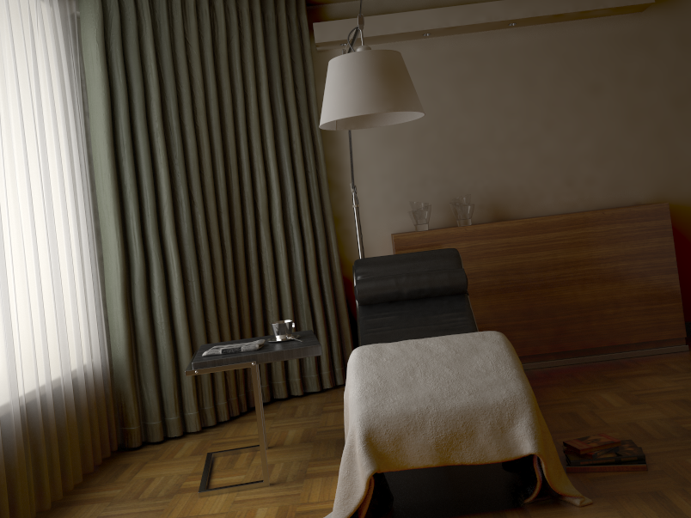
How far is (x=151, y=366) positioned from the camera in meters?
3.94

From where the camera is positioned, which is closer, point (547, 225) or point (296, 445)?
point (296, 445)

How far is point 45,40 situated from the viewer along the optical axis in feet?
11.1

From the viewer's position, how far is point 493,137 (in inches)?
196

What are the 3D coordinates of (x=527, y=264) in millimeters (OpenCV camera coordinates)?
(1094, 30, 4566)

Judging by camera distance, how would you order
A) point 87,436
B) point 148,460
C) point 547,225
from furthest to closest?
point 547,225, point 148,460, point 87,436

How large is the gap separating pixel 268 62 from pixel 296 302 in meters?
1.48

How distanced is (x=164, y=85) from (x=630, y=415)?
2.84 metres

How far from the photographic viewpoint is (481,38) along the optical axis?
16.2ft

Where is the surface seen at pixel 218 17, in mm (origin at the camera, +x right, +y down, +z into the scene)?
(-734, -1394, 4303)

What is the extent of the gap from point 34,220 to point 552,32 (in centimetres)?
346

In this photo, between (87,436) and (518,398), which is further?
(87,436)

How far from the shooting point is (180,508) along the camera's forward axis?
9.75ft

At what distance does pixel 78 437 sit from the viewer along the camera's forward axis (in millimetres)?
3441

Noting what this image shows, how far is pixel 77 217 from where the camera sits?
3621 mm

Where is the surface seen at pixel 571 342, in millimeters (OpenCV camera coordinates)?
(1352, 497, 4580)

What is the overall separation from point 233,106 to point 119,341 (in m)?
1.49

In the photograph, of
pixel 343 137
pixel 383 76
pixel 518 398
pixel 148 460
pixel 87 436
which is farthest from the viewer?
pixel 343 137

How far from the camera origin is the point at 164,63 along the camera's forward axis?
404 cm

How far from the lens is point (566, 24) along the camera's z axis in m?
4.91

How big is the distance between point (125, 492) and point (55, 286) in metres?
0.91

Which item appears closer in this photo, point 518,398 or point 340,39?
point 518,398

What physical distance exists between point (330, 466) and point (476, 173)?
2432mm
